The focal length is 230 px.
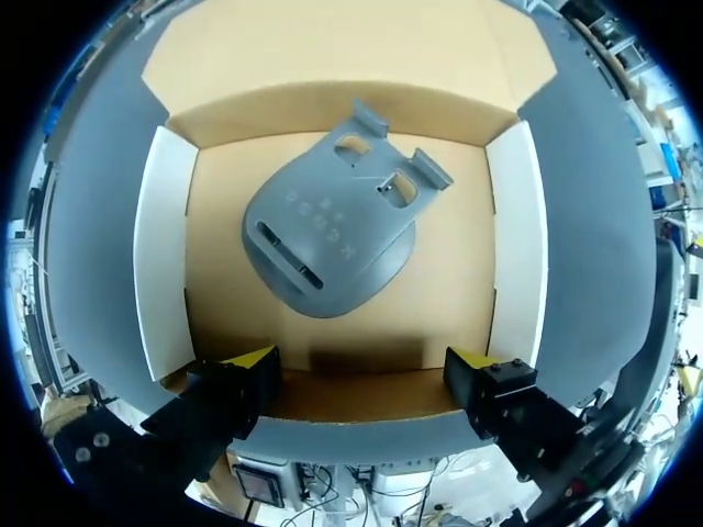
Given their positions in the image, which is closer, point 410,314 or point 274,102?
point 274,102

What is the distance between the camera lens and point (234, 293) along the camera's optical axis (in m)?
0.14

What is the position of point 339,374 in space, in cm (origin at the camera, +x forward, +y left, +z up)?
(14.2, 1.4, -6.8)

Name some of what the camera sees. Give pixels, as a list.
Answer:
- box [159,264]

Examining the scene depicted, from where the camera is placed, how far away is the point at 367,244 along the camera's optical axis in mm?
117

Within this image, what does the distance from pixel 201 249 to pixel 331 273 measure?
102mm

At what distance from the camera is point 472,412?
0.07 metres

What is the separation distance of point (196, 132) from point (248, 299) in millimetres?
126

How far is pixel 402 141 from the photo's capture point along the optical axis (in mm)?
134

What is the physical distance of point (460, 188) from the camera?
0.463 feet

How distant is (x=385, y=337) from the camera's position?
0.14 metres

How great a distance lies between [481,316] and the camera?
0.477ft

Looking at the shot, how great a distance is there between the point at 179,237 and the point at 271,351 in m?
0.11

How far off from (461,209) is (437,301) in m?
0.06

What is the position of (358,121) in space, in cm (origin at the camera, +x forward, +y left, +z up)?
(10.9, 0.2, 8.4)

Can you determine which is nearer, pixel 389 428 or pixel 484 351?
pixel 389 428

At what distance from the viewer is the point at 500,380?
0.208 feet
